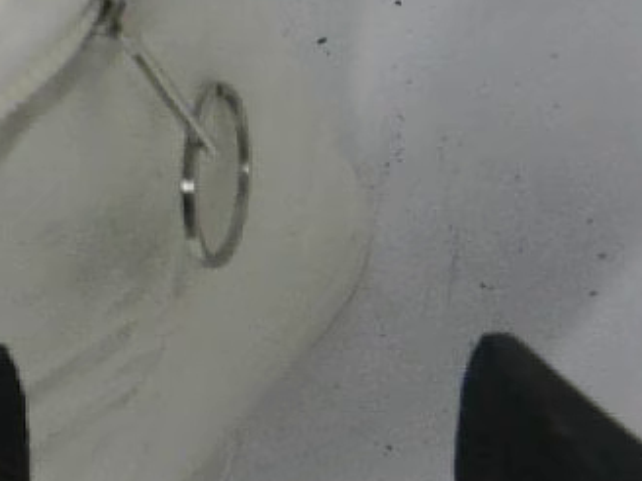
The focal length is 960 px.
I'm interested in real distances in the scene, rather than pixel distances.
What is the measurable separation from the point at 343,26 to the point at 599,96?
0.075 metres

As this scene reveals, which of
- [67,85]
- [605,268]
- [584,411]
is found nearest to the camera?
[584,411]

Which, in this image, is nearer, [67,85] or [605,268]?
[67,85]

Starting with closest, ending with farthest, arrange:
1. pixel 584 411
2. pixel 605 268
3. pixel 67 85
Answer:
pixel 584 411
pixel 67 85
pixel 605 268

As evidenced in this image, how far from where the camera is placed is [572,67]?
259 millimetres

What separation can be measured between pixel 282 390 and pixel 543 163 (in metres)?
0.088

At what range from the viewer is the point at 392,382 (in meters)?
0.239

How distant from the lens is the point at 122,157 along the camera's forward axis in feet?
0.503

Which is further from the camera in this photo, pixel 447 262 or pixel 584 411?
pixel 447 262

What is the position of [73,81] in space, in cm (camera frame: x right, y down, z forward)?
(-3.6, -2.3, 13.8)

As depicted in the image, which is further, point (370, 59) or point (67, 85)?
point (370, 59)

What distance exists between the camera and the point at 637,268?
23.6 centimetres

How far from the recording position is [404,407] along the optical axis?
0.774 ft

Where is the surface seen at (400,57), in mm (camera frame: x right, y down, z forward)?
(22, -52, 273)

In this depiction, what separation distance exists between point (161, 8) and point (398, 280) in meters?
0.120

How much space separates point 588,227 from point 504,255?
0.021 metres

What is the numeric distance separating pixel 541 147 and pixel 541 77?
21mm

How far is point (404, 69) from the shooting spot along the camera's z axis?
272mm

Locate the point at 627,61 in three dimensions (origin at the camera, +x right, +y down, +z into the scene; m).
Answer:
(0.079, -0.047, 0.256)

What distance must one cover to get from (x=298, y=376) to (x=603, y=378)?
7.3 cm

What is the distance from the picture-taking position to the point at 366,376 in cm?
24.1

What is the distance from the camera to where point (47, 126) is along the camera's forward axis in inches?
5.38

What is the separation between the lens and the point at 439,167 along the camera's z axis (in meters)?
0.258
